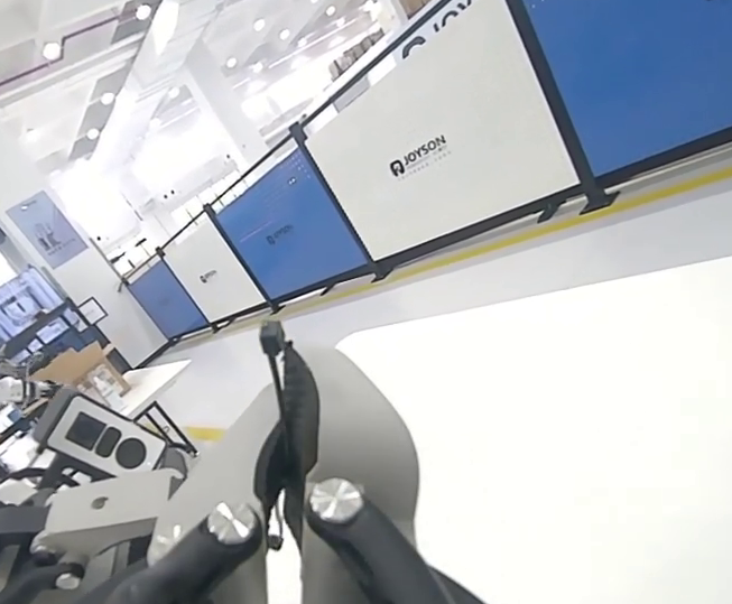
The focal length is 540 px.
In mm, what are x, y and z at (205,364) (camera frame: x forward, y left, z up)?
(4236, 1393, -571)

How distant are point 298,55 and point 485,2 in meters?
4.014

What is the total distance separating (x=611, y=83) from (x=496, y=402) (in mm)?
2360

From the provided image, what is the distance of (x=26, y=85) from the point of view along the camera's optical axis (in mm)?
5092

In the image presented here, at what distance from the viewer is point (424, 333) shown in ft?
2.178

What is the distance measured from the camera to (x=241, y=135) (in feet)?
19.286

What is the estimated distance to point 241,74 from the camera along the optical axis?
5869mm

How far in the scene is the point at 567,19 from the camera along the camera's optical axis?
7.842 ft

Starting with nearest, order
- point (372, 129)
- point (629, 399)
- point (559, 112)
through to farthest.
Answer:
point (629, 399) → point (559, 112) → point (372, 129)

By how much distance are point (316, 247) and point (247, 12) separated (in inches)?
132.66

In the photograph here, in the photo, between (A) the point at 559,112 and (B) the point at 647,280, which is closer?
(B) the point at 647,280

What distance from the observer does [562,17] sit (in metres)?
2.399

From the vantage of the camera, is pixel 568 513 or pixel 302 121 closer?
pixel 568 513

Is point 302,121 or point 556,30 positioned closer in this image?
point 556,30

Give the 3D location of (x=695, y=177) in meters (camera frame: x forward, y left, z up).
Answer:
(2.348, -1.280, 0.446)

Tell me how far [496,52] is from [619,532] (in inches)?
104.12

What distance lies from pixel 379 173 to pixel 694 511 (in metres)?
3.147

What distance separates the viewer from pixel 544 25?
2446 mm

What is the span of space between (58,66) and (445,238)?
4.619 meters

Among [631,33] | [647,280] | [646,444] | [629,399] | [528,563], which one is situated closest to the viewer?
[528,563]

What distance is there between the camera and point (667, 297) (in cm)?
46.2

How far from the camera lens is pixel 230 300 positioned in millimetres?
5011

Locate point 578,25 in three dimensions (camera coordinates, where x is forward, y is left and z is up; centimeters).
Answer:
(238.4, -81.2, 104.9)
